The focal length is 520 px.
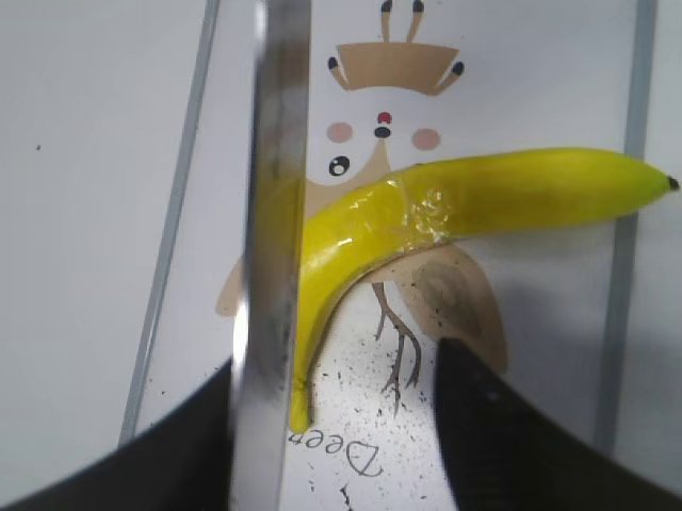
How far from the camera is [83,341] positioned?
0.926 ft

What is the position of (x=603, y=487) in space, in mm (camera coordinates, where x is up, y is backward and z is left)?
(-32, -67, -33)

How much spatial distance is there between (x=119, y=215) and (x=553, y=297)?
224 millimetres

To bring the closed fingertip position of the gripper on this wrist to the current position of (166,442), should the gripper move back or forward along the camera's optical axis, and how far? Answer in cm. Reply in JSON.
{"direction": "back", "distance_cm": 3.9}

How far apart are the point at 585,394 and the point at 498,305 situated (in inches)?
1.90

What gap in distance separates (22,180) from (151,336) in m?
0.129

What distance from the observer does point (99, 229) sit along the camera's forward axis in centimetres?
28.9

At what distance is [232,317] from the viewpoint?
0.258 meters

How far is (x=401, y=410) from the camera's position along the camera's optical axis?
0.231 metres

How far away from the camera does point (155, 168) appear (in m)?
0.285

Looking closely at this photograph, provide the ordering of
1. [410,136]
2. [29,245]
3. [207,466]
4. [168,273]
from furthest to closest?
1. [29,245]
2. [168,273]
3. [410,136]
4. [207,466]

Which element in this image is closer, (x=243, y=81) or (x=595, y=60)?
(x=595, y=60)

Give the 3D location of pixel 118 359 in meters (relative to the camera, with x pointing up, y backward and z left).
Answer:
(-0.063, -0.275, 0.118)

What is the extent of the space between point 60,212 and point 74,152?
35mm

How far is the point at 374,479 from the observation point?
230mm

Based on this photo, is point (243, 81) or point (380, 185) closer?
point (380, 185)

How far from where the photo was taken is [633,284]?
22.1 cm

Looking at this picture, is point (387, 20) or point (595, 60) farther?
point (387, 20)

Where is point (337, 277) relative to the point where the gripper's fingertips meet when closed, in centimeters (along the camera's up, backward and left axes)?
(1.7, -9.7, 0.5)

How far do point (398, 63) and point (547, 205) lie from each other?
105 mm

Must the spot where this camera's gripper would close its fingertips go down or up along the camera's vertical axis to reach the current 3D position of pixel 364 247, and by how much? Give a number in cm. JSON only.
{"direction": "up", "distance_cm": 2.9}

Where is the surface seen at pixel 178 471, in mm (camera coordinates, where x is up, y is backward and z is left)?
(-37, -85, 27)

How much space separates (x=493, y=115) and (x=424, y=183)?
58 millimetres

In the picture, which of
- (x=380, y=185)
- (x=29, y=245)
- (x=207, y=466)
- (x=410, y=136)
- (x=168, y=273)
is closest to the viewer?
(x=207, y=466)

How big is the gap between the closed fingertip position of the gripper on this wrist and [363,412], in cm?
12.3

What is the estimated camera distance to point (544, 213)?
0.201 meters

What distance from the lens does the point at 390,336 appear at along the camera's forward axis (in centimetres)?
23.6
